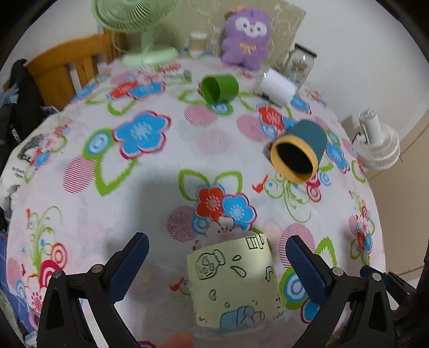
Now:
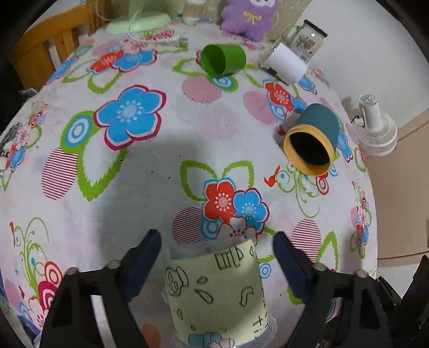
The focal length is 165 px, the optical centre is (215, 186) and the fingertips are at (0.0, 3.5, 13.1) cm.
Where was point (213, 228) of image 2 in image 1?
[203, 224]
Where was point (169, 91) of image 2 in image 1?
[173, 116]
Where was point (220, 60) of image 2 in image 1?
[216, 90]
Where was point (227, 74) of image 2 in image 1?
[223, 101]
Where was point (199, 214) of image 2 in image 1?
[191, 211]
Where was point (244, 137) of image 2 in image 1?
[236, 152]
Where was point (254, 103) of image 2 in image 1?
[247, 125]
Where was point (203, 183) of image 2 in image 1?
[197, 187]
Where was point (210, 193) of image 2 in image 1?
[202, 196]
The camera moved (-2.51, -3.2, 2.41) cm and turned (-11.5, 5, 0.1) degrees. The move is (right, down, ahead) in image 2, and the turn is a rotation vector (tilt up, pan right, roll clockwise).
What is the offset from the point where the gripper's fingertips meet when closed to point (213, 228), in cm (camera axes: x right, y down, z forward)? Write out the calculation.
Match in image 1: (203, 224)
Lens distortion: small
With the camera's turn undone = (203, 224) rotated by (11.5, -5, -0.1) degrees = (189, 190)
Shift in y = 190 - 228 = -38 px
Pixels from centre = 190 - 186 = 4 px
Depth = (focal length * move down - pixels from centre * move ahead) / shift = (165 * (-3.2) - 4 * 2.41) / (-38) = (-528 - 9.64) / (-38) = -537.64 / (-38) = 14.1 cm
Right of the camera = (x - centre x) * depth / focal length = (213 - 215) * 14.1 / 165 = -0.2 cm
Down from the camera = (y - centre y) * depth / focal length = (228 - 186) * 14.1 / 165 = 3.6 cm
Offset = (right, down, depth) - fingertips = (-0.2, 3.6, 14.1) - (0.0, 3.5, 13.1) = (-0.2, 0.1, 1.0) cm
If I closed now, would that point be between the fingertips? maybe
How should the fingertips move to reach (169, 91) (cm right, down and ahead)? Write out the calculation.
Match in image 1: (173, 116)
Lens distortion: too large to triangulate
Depth by eye ~ 17.4 cm
Right of the camera ~ -5.8 cm
Down from the camera ~ -11.8 cm
Offset = (right, down, depth) - fingertips = (-5.8, -11.8, 17.4) - (0.0, 3.5, 13.1) = (-5.8, -15.3, 4.3) cm
If I closed now, would that point be between the fingertips? no
